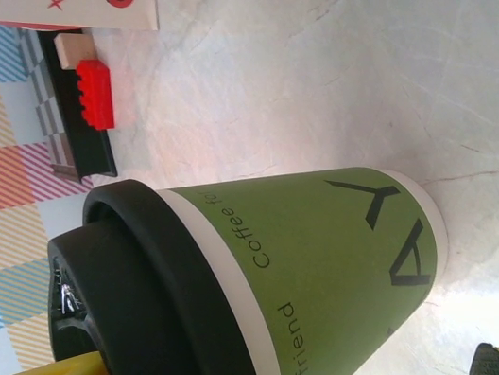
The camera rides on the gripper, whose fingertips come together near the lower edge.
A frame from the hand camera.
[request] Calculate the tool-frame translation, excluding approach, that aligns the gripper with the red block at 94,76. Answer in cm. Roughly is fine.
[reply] The sideways and vertical offset from the gripper's axis to the red block at 94,76 is 21 cm to the left and 5 cm up.
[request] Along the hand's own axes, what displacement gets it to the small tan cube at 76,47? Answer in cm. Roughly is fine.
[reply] Go 23 cm to the left, 7 cm up and 35 cm forward.
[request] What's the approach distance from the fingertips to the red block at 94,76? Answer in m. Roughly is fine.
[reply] 0.34 m along the approach axis.
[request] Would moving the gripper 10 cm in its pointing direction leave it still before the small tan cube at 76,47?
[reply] yes
